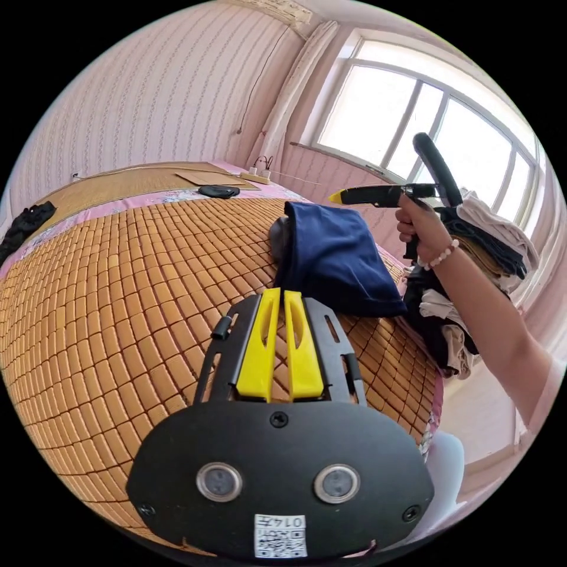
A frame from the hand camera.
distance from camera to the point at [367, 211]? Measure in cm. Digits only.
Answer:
118.1
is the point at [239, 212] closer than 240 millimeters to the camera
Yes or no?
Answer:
No
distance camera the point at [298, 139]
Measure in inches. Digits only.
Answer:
49.7
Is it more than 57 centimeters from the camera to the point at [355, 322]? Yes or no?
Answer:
No
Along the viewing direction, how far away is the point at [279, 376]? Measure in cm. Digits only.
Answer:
18.9
